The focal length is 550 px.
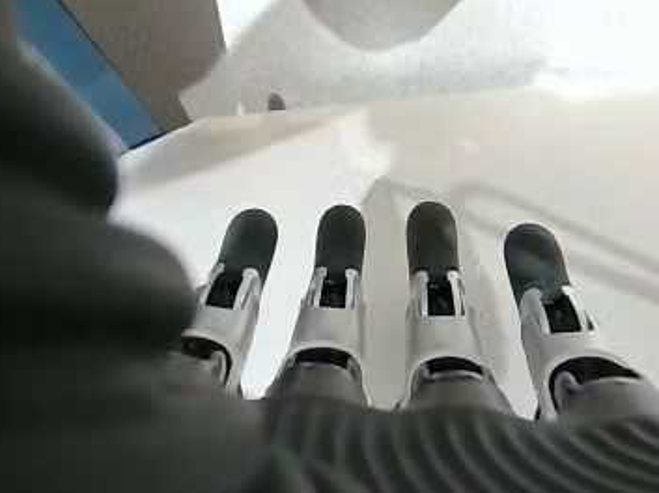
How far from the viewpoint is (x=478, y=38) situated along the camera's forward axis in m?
0.527

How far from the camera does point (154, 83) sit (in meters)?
0.597

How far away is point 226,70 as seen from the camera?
0.586 metres

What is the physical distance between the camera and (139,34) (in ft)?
1.898

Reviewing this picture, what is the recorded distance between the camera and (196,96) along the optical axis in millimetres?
599

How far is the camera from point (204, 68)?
0.582 meters

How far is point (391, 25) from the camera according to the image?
537 mm

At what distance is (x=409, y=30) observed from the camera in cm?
53.7
